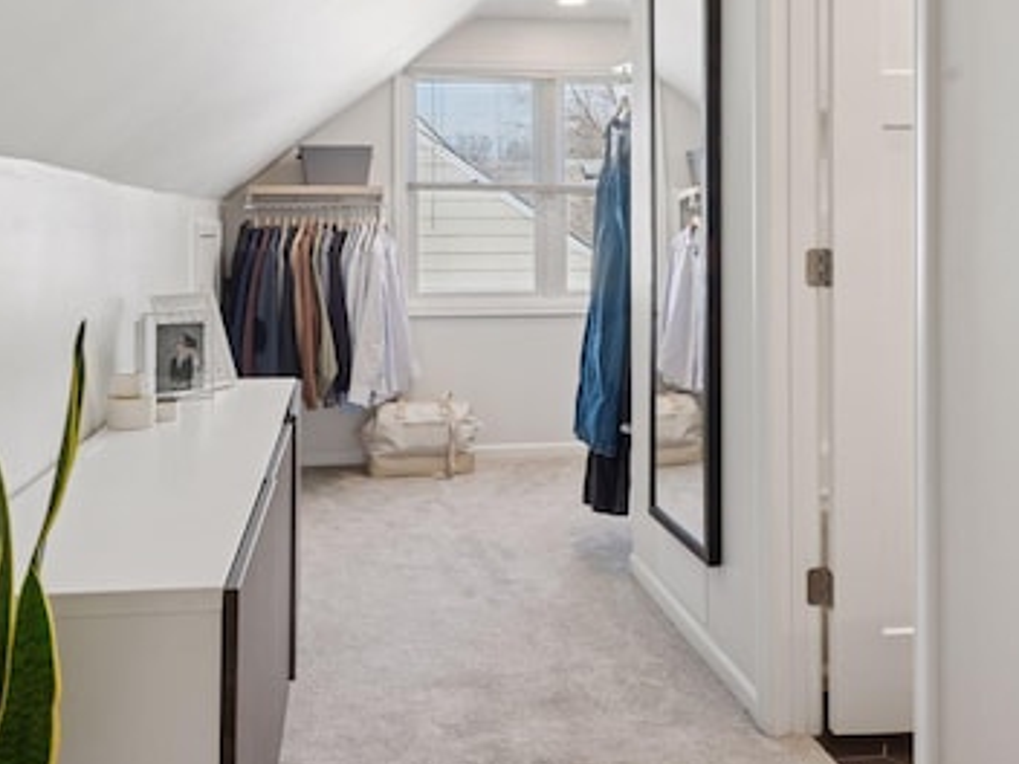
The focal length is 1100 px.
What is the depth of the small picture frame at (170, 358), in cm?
289.5
